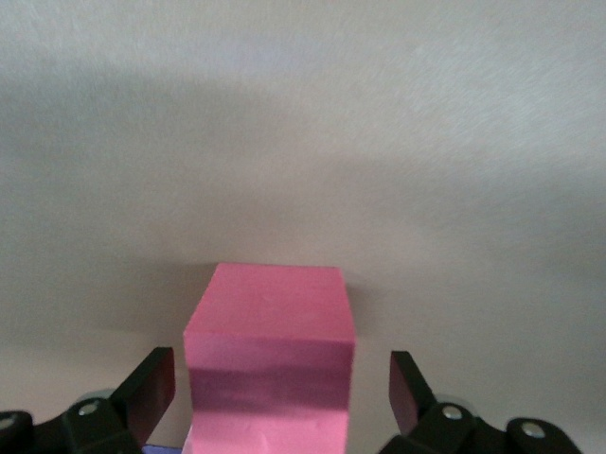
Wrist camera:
**From the camera, how far is point 232,329?**
0.125 metres.

**Point 44,375 further away than the pink block? Answer yes or no.**
Yes.

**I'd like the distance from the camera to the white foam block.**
There isn't a white foam block in this view.

**What depth would a depth sensor at the camera report for point 543,45?**
0.149 metres.

